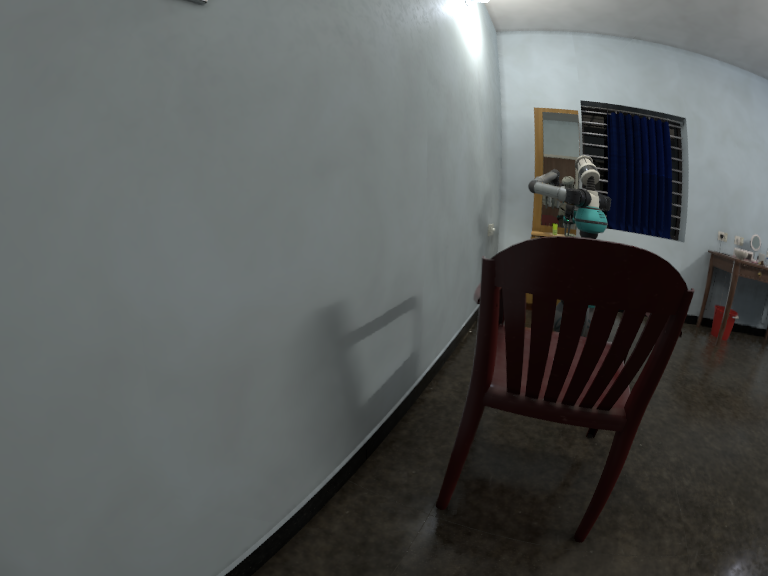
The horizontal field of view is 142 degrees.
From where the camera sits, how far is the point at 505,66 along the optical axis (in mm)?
2382

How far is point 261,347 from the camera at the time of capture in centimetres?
54.2

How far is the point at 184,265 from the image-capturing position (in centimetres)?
38.5

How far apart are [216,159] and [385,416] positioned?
100.2cm

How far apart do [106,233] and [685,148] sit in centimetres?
376.2

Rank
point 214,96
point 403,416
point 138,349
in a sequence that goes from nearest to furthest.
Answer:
point 138,349 < point 214,96 < point 403,416

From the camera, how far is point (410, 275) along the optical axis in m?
1.098

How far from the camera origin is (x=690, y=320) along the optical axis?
1.998m

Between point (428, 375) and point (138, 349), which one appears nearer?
point (138, 349)

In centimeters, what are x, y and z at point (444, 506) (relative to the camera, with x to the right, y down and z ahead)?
(18.2, 65.9, 76.2)

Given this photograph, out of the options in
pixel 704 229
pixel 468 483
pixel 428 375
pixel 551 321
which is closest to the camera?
pixel 551 321

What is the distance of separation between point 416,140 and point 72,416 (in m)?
1.142

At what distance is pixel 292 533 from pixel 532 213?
297.6 cm

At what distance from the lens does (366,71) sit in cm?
67.6

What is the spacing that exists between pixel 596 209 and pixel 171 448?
2151 mm

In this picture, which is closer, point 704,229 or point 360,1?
point 360,1

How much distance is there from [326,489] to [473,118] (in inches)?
77.56

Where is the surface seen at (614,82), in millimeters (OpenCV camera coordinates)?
(2180, -1943, 1894)

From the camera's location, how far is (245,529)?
511 mm

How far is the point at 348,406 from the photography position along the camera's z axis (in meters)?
0.849

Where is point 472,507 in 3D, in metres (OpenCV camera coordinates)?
(0.273, 0.677, 0.763)

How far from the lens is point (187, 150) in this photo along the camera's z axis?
351 millimetres

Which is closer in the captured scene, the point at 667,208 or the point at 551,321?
the point at 551,321
